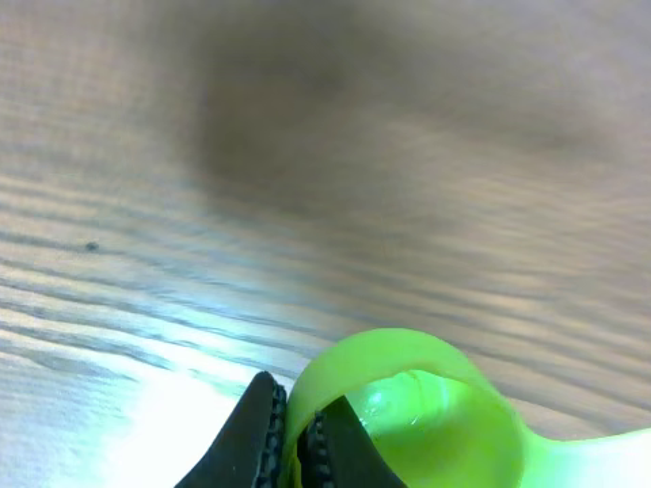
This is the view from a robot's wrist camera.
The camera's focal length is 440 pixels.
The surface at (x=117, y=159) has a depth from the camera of 18.4 cm.
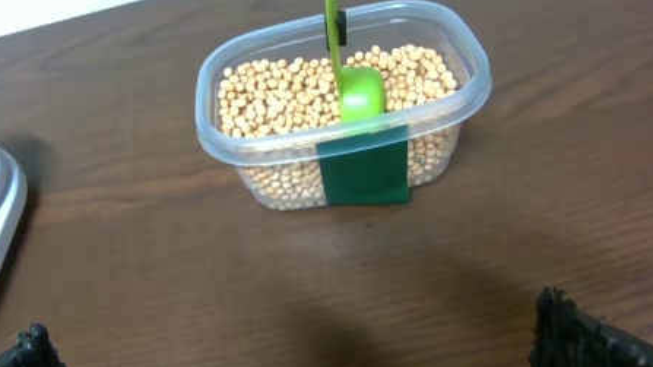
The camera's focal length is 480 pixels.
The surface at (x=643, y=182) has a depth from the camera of 28.0 cm.
